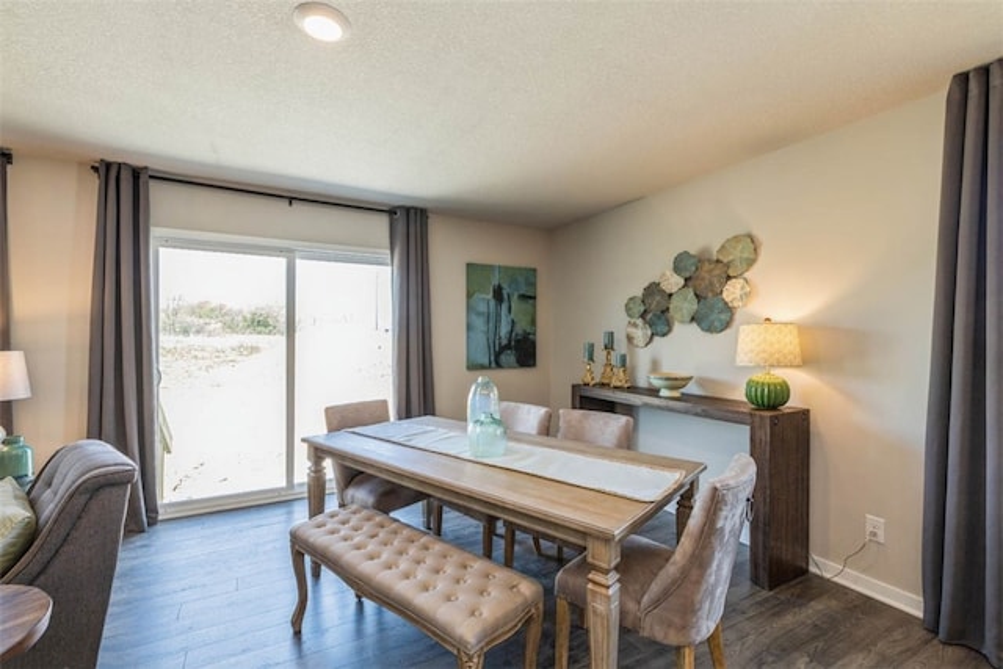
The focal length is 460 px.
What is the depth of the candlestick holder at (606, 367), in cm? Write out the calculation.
Edges: (611, 349), (604, 385)
Actual span ≈ 29.8 cm
Span in pixels = √((611 - 604)² + (385 - 349)²) = 37 px
Depth = focal length · actual span / span in pixels = 460 · 29.8 / 37 = 370.5 cm
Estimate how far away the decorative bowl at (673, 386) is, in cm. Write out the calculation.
Edges: (647, 377), (691, 381)
Actual span ≈ 29.8 cm
Span in pixels = √((691 - 647)² + (381 - 377)²) = 44 px
Depth = focal length · actual span / span in pixels = 460 · 29.8 / 44 = 311.5 cm
